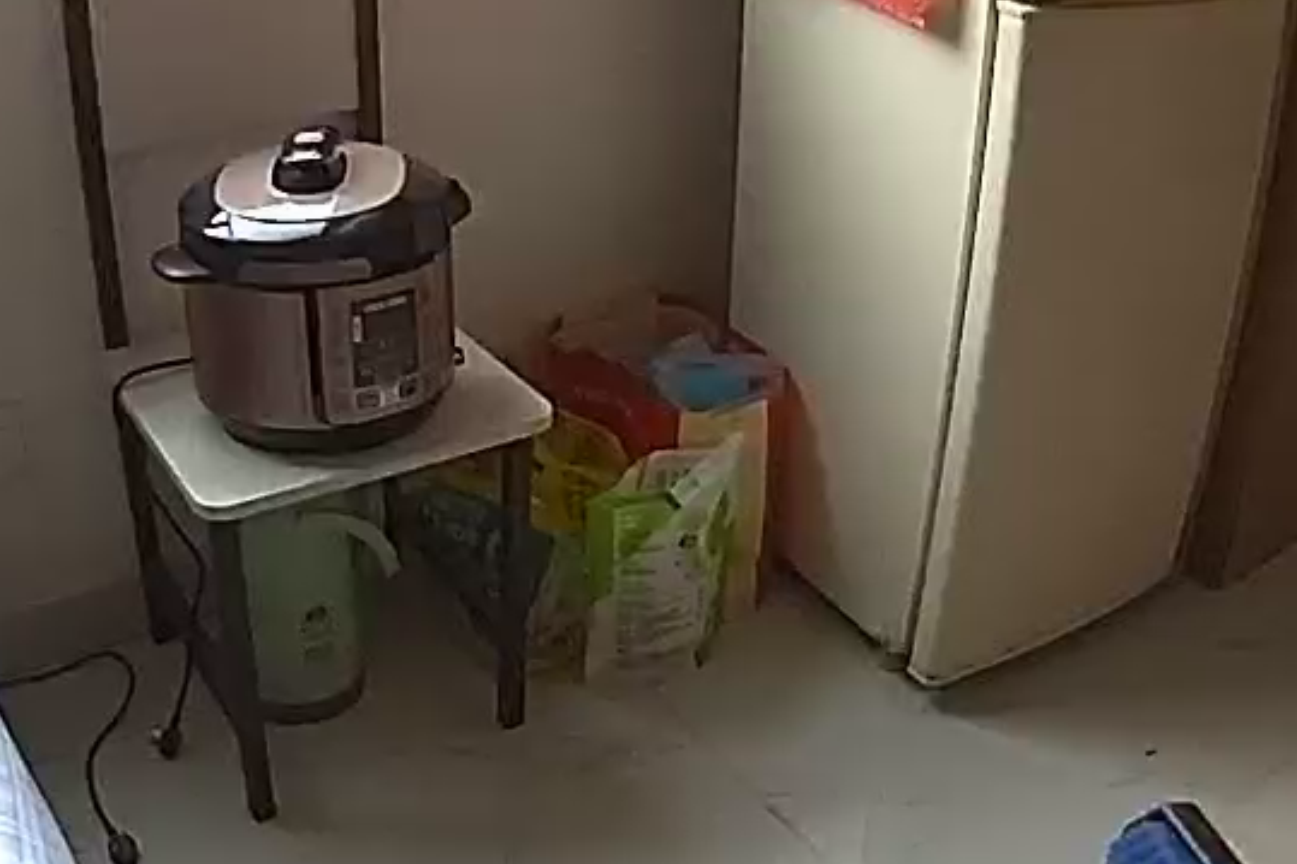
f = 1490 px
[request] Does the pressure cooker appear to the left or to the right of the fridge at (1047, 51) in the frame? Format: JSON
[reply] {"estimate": "left"}
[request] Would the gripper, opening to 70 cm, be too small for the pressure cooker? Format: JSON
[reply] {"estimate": false}
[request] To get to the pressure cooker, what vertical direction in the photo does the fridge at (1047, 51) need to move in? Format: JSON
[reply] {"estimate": "down"}
